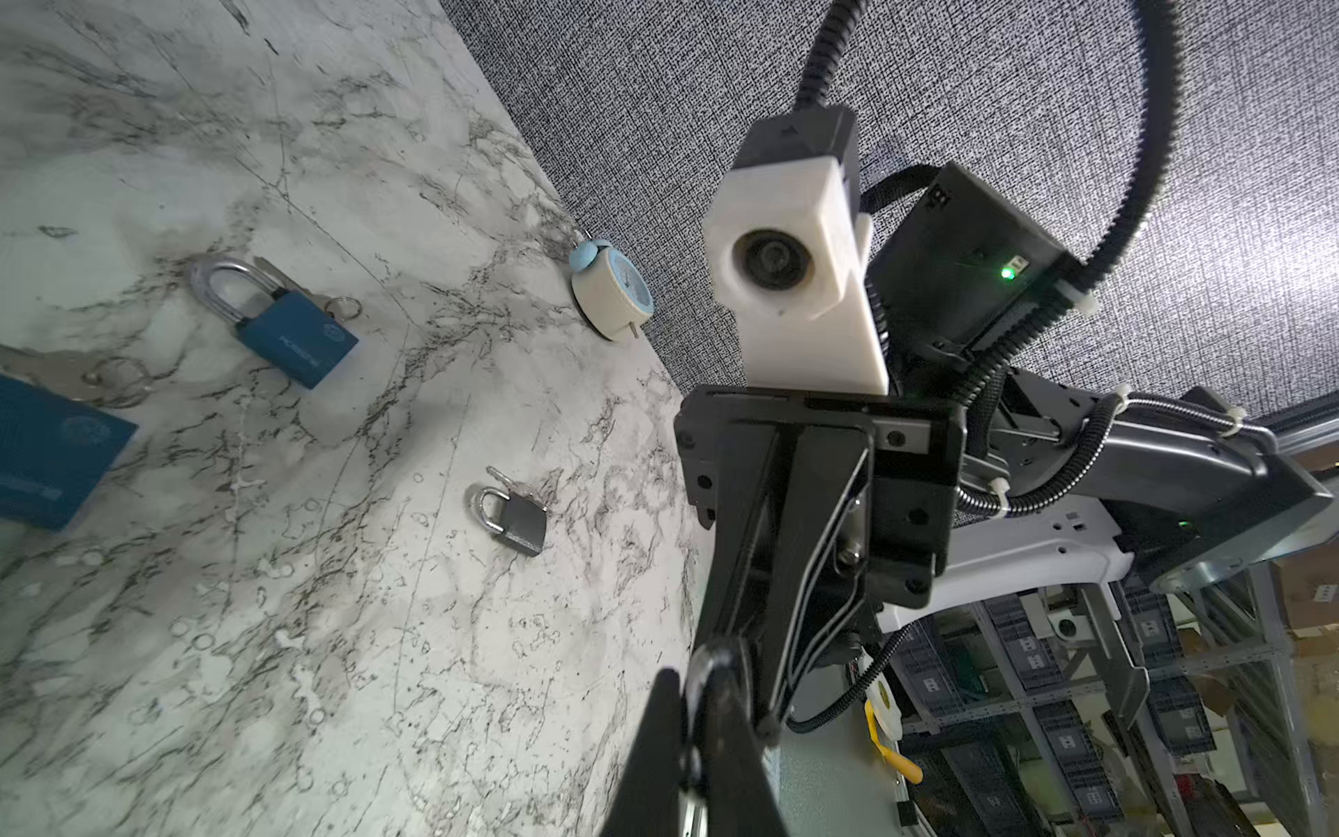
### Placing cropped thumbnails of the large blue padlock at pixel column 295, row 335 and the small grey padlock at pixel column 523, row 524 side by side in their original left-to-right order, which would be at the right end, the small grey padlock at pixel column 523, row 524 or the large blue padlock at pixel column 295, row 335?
The small grey padlock.

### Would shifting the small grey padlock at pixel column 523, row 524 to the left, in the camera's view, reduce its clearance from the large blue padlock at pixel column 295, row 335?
Yes.

